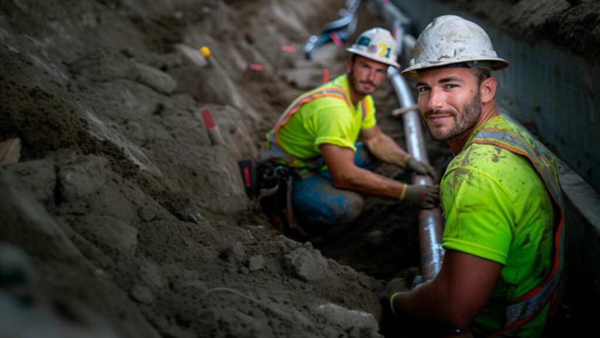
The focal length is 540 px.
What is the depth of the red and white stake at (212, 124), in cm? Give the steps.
Opposite edges: (204, 109), (218, 144)
Physical size ~ 33.2 cm
Size in the image = sqrt((218 - 204)**2 + (144 - 109)**2) = 38 px
Depth = focal length * physical size / size in the image = 540 * 33.2 / 38 = 471.8 cm
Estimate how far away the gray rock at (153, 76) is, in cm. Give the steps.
Opposite edges: (134, 66), (177, 87)
Physical size ~ 45.5 cm
Size in the image = sqrt((177 - 134)**2 + (87 - 66)**2) = 48 px
Depth = focal length * physical size / size in the image = 540 * 45.5 / 48 = 511.9 cm
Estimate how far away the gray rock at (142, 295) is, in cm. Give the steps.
Opposite edges: (131, 294), (153, 295)
Physical size ~ 8.9 cm
Size in the image = sqrt((153 - 131)**2 + (295 - 294)**2) = 22 px
Depth = focal length * physical size / size in the image = 540 * 8.9 / 22 = 218.5 cm
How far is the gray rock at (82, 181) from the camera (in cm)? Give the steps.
Opposite edges: (56, 176), (107, 176)
Physical size ~ 25.6 cm
Size in the image = 107 - 56 = 51 px
Depth = focal length * physical size / size in the image = 540 * 25.6 / 51 = 271.1 cm
